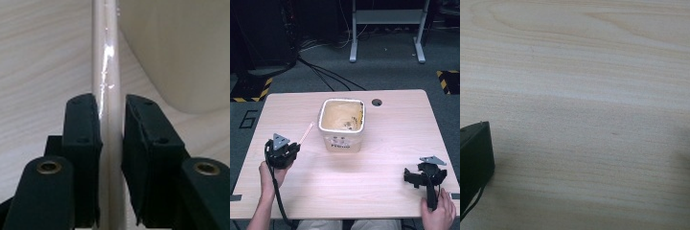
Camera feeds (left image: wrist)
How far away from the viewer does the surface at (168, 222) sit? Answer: 8.4 cm
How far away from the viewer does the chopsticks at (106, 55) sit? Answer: 12.1 cm
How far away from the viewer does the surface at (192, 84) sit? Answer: 21.1 cm
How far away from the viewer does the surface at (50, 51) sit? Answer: 27.7 cm
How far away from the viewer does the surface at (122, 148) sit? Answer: 10.0 cm
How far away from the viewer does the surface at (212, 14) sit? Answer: 16.3 cm
